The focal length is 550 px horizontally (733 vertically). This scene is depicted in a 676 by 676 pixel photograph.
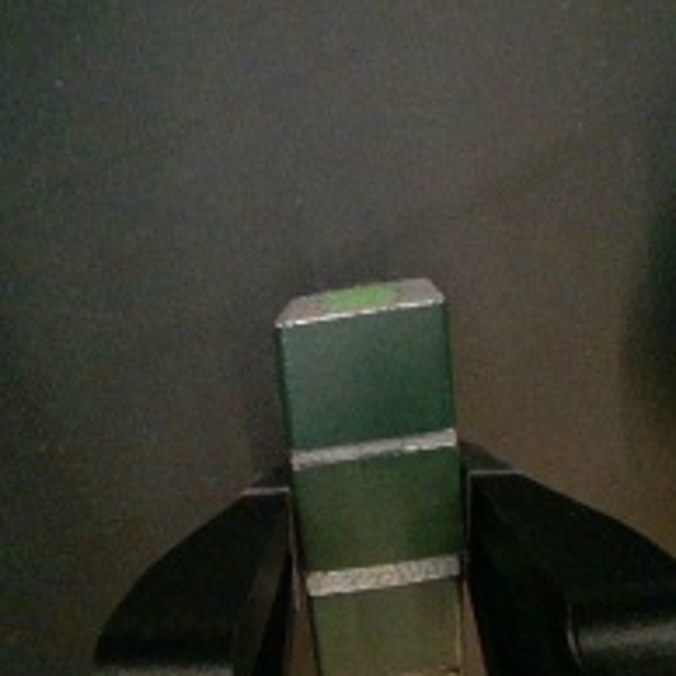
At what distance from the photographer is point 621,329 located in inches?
6.05

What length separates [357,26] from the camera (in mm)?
143

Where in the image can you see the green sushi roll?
(367, 371)

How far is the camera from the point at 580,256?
151 mm

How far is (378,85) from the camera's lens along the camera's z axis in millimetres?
145

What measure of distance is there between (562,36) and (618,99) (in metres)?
0.020

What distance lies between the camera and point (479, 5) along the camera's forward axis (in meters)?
0.143

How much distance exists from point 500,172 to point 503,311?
0.028 meters

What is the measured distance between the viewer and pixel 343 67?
0.472ft

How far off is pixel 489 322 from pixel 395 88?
0.176ft

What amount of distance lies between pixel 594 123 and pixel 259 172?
9.0 centimetres

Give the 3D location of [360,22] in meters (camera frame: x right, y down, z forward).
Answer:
(0.006, -0.060, 0.143)

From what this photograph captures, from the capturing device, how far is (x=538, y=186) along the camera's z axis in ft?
0.487

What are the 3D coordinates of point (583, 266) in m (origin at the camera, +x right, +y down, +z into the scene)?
(0.069, -0.015, 0.152)

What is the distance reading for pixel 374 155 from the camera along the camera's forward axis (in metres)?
0.147
